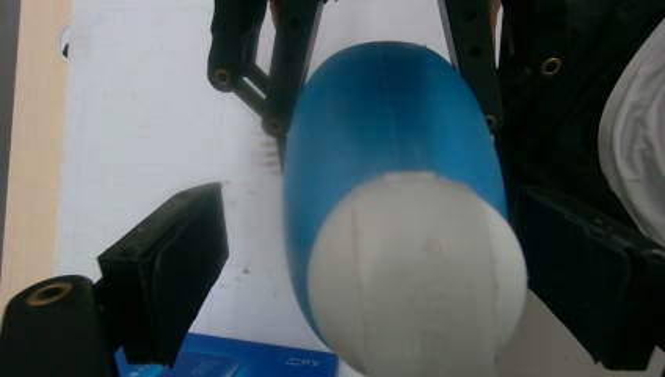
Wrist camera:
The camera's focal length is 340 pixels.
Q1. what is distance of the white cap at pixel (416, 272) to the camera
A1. 4.9 cm

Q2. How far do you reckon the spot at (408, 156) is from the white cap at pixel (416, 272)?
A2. 2.1 cm

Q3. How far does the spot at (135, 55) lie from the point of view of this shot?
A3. 40.4 cm

